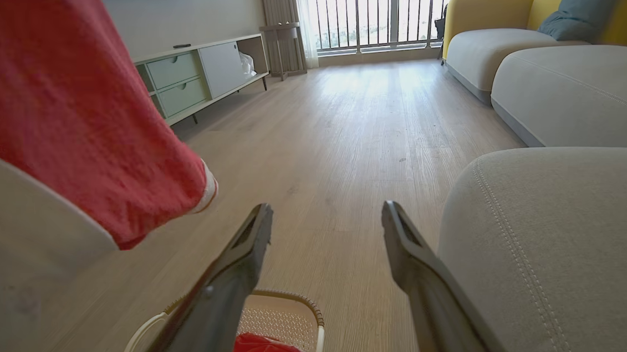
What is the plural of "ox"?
The plural of "ox" is "oxen".

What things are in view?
Gripper jaws, basket, red cloth, sofa, cushion, low cabinet, small side table, curtain, railing, wooden floor.

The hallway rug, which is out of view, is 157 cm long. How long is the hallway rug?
The hallway rug is 157 cm long.

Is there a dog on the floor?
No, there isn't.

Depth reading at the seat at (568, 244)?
I'd say 25.5 centimetres.

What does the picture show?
A gripper's two dark jaws are over a woven basket in a living room, with red cloth on the left and a sofa on the right.

